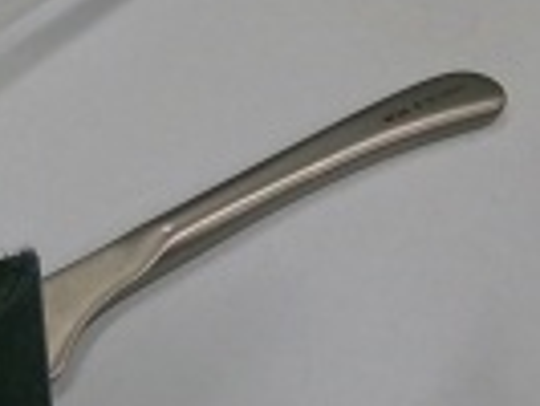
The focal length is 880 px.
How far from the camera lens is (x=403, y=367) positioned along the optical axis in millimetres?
175

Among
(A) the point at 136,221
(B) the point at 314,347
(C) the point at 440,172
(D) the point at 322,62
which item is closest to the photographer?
(B) the point at 314,347

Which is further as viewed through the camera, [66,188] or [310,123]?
[310,123]

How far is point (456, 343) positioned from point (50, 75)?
0.408ft

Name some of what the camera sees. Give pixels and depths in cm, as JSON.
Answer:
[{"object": "metal table knife", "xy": [306, 168], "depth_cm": 21.2}]

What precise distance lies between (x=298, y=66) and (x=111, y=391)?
0.113 metres

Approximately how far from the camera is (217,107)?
0.750 feet

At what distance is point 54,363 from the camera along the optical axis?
0.167 meters

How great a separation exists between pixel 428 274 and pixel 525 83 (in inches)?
3.27

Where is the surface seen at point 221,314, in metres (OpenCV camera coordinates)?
(-0.010, 0.023, 0.181)

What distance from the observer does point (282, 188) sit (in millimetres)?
208

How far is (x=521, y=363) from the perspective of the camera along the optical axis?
0.178m

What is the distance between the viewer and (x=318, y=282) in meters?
0.190

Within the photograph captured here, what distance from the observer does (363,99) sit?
23.7cm

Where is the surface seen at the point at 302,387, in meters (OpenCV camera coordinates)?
(0.006, 0.036, 0.170)

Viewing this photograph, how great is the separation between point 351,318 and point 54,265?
0.063 meters

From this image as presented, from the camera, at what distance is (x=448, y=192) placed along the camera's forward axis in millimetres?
214

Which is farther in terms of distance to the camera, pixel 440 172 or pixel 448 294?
pixel 440 172
